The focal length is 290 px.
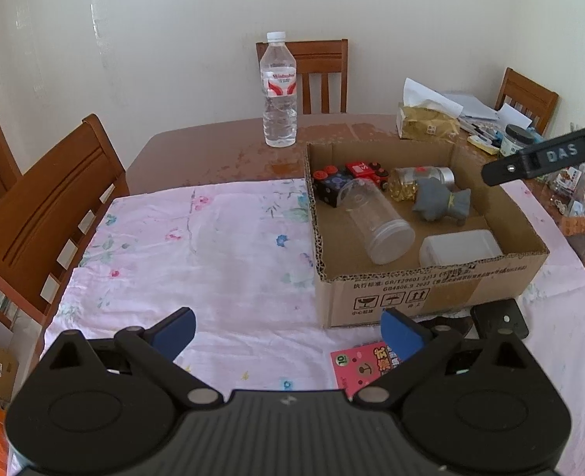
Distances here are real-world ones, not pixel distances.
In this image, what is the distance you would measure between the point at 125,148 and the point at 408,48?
1.487m

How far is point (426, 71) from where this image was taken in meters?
1.133

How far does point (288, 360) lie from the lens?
0.794ft

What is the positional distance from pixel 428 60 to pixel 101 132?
1.372m

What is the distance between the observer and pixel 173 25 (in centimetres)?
91.3

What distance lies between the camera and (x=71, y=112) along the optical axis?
1081 millimetres

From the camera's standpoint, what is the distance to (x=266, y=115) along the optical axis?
50.1 centimetres

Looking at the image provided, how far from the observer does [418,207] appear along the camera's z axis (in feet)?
1.073

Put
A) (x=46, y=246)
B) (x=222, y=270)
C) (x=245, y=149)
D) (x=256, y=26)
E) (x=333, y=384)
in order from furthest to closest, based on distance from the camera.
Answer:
(x=256, y=26), (x=245, y=149), (x=46, y=246), (x=222, y=270), (x=333, y=384)

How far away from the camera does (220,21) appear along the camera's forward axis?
0.938m

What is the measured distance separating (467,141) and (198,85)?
110.8 cm

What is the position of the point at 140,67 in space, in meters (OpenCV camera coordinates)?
(-0.685, -0.777, 1.019)

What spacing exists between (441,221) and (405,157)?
12.0 cm

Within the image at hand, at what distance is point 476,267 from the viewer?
0.695 feet

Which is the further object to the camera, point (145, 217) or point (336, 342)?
point (145, 217)

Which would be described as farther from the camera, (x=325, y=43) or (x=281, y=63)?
(x=325, y=43)

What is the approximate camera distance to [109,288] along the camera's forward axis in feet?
0.987

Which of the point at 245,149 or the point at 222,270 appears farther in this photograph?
the point at 245,149

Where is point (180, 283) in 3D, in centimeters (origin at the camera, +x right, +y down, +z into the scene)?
(-12.4, 5.1, 30.5)

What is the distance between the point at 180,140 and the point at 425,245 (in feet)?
1.842

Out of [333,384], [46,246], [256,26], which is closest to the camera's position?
[333,384]

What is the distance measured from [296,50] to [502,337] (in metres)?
1.249

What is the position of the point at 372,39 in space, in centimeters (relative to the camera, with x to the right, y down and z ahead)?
(35.9, -87.9, 103.5)
